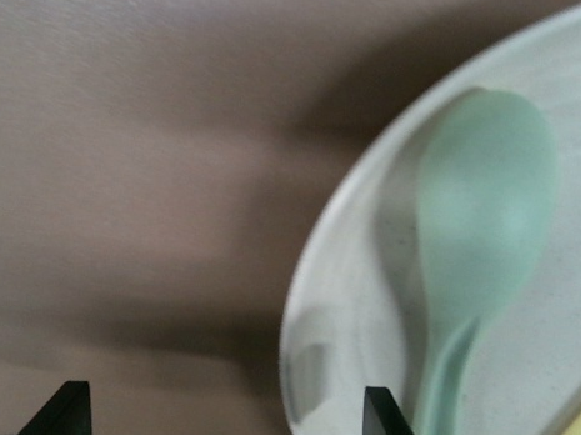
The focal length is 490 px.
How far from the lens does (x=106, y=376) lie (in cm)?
17.0

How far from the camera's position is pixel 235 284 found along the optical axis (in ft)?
0.530

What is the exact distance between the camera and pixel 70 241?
153mm

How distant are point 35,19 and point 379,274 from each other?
0.421 feet

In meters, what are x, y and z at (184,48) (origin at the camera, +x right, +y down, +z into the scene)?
(-0.030, -0.048, 0.137)

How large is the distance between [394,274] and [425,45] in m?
0.071

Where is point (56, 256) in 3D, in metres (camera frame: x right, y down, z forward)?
(-0.077, 0.013, 0.154)

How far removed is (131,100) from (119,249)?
0.158 ft

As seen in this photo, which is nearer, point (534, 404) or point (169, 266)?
point (169, 266)

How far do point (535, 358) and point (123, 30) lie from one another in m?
0.172

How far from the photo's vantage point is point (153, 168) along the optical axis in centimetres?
14.7

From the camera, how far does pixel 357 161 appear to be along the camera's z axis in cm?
15.1

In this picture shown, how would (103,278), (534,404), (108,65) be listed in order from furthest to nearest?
1. (534,404)
2. (103,278)
3. (108,65)

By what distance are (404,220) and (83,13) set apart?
0.370 feet

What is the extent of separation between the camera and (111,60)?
0.448 feet

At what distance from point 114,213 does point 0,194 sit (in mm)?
36

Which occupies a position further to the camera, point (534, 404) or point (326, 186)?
point (534, 404)

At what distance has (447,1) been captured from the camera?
13.7cm

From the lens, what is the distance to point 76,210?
0.492ft

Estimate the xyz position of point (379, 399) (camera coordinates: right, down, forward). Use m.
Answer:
(0.026, 0.053, 0.142)

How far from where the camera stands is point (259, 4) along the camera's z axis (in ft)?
0.441

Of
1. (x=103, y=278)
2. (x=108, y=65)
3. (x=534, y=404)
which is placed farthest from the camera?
(x=534, y=404)

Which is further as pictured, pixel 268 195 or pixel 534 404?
pixel 534 404
